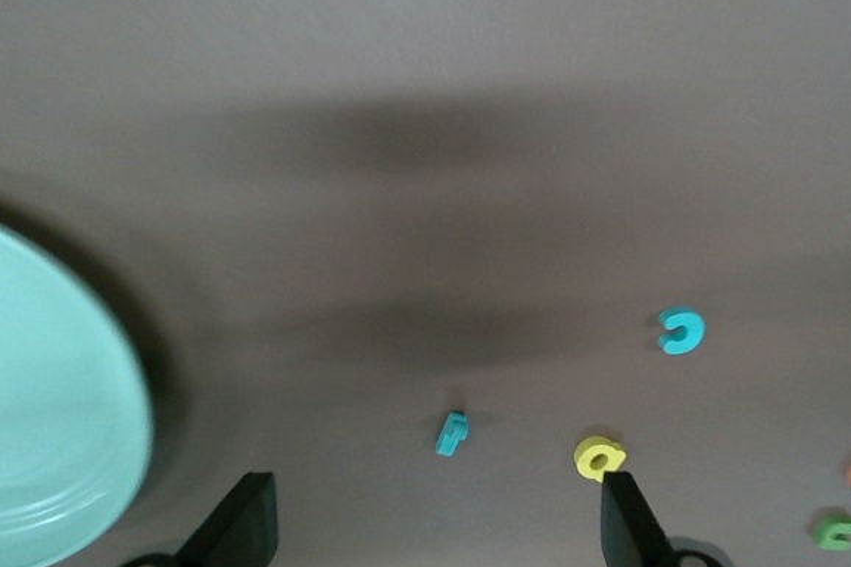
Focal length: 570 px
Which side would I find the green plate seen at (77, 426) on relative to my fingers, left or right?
Left
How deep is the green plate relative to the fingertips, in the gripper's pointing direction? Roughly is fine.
4 inches
